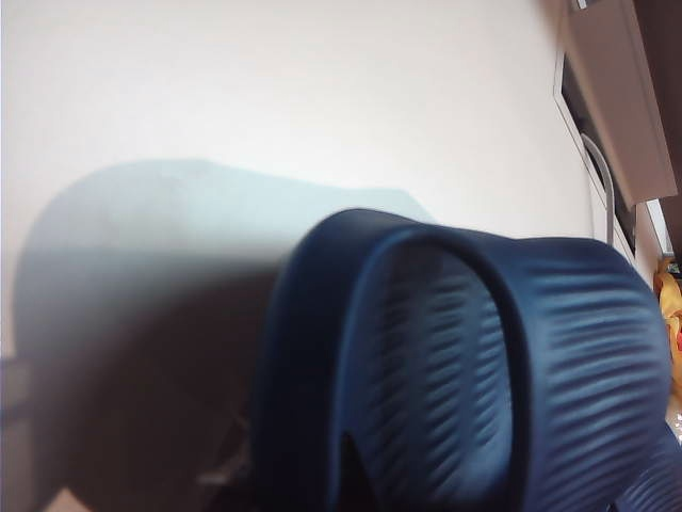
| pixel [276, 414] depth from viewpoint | 0.090 metres. |
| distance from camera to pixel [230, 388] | 0.146 metres. |
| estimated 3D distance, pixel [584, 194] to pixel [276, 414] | 0.480 metres. |
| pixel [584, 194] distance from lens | 0.490 metres. |
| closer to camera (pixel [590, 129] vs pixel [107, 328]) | Pixel [107, 328]. |
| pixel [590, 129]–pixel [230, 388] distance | 0.515 metres. |
